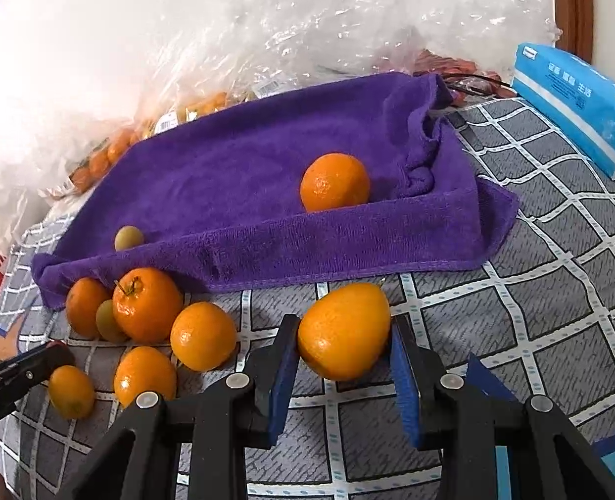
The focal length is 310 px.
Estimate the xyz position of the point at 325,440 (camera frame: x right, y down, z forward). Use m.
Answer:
(0.005, 0.074, 0.102)

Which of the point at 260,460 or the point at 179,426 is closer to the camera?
the point at 179,426

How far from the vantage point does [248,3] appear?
29.8 cm

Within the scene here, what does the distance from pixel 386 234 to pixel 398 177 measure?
0.072 m

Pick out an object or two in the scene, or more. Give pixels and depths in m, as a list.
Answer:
- blue tissue pack [591,112]: 0.133 m
- green fruit [129,238]: 0.204 m
- purple towel [250,186]: 0.232 m

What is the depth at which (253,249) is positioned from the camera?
0.149 m

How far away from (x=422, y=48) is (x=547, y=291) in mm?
313

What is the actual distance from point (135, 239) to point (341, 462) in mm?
201

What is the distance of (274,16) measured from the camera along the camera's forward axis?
27.4 cm

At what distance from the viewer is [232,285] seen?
0.164 metres

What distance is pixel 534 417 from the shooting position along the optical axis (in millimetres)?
51

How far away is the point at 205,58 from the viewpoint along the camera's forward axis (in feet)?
1.090

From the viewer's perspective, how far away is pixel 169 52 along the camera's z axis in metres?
0.321

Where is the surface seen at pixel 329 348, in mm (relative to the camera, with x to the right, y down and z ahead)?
(7, 33, 97)

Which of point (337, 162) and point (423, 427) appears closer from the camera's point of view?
point (423, 427)

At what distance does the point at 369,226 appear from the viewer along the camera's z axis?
13.3 cm

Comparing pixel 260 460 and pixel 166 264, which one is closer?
pixel 260 460
